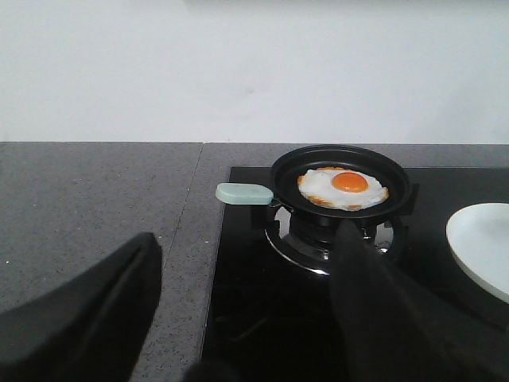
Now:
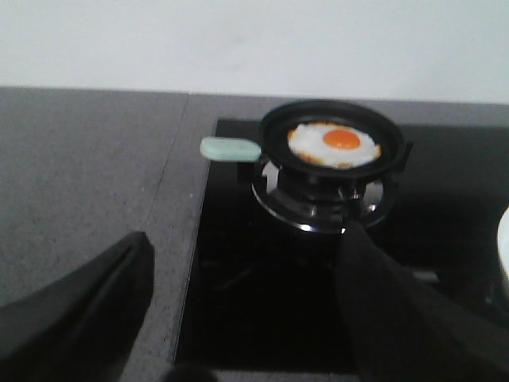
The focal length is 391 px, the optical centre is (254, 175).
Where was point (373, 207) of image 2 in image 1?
[384, 250]
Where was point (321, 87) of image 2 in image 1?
[329, 133]
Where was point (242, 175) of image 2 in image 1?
[255, 220]
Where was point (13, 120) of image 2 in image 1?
[38, 174]
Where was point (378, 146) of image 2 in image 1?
[385, 189]
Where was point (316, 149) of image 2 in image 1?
[326, 192]
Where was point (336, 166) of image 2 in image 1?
[346, 208]
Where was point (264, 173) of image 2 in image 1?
[276, 218]
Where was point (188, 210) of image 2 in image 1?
[203, 256]
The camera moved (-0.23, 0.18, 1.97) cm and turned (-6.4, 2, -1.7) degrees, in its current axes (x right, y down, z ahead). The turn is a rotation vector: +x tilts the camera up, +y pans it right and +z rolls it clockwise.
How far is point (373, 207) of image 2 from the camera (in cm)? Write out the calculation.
Match in image 1: (384, 250)
Lens distortion: small
With the camera's turn undone = (384, 250) rotated by (6.4, -2, 1.7) degrees = (366, 208)
Shift in x = 366 - 373 = -7 px, too small to triangulate
Depth by eye: about 46.4 cm
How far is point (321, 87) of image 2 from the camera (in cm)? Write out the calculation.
Match in image 1: (329, 133)
Lens distortion: small
With the camera's turn undone = (329, 133) rotated by (6.4, -2, 1.7) degrees = (318, 91)
Shift in y = 91 - 87 = 4 px, too small to triangulate
Depth by eye: about 71.7 cm
